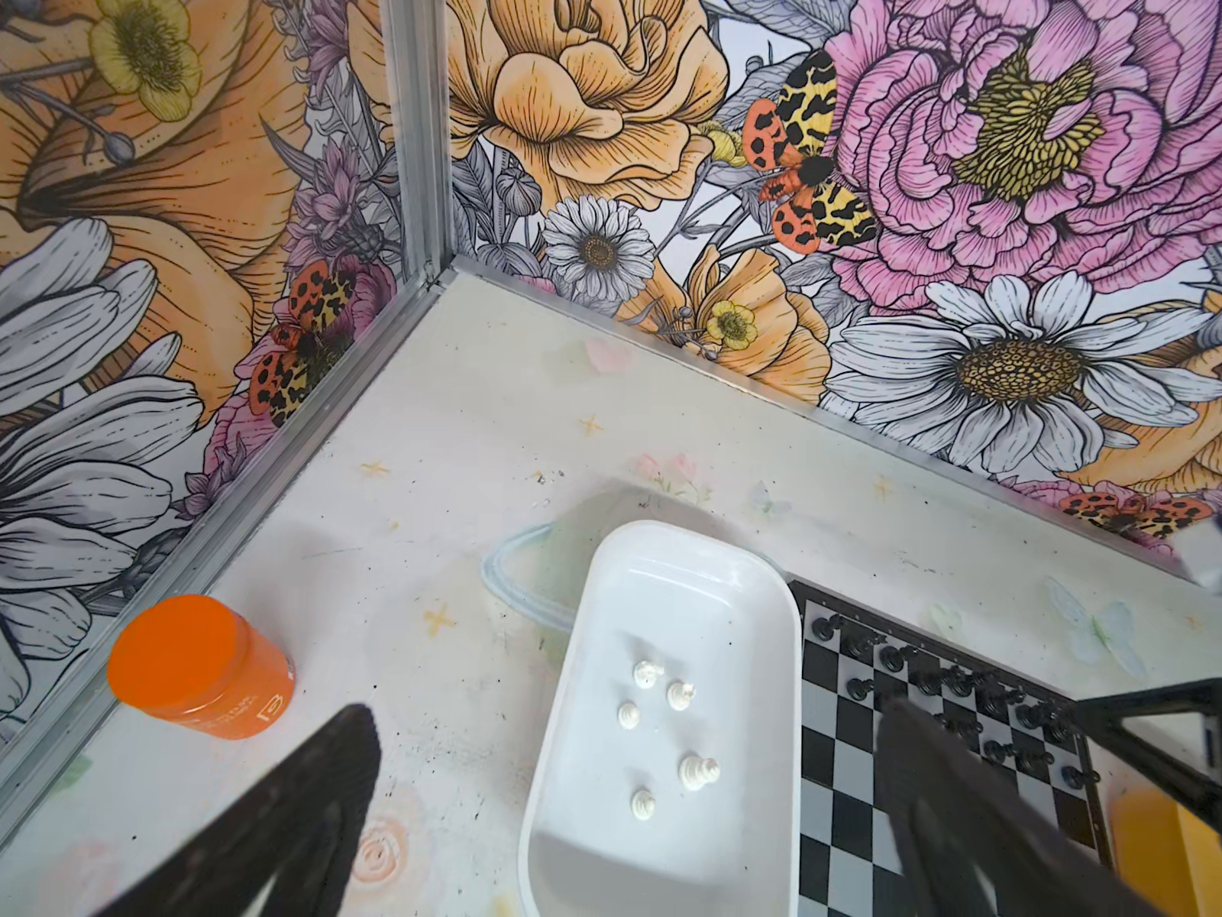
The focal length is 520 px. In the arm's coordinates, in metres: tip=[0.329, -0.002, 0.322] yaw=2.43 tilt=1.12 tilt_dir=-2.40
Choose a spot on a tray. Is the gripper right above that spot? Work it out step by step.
Tray: at (667, 536)
Spot straight below the gripper: (511, 821)
Offset right in the image: about 0.093 m
Offset up in the image: about 0.170 m
Image right, in the arm's axes = (cos(yaw), sin(yaw)) = (cos(2.43), sin(2.43)) = (-0.757, 0.653)
Image up, in the arm's axes = (-sin(yaw), cos(yaw)) = (-0.653, -0.757)
Move = offset right * image right + offset up * image up = 0.093 * (-0.757, 0.653) + 0.170 * (-0.653, -0.757) = (-0.181, -0.068) m
Goal = tip + move = (0.329, -0.002) + (-0.181, -0.068) = (0.148, -0.070) m
Distance to move = sqrt((-0.181)^2 + (-0.068)^2) = 0.193 m
Lined up (within 0.02 m)? 0.193 >= 0.02, so no
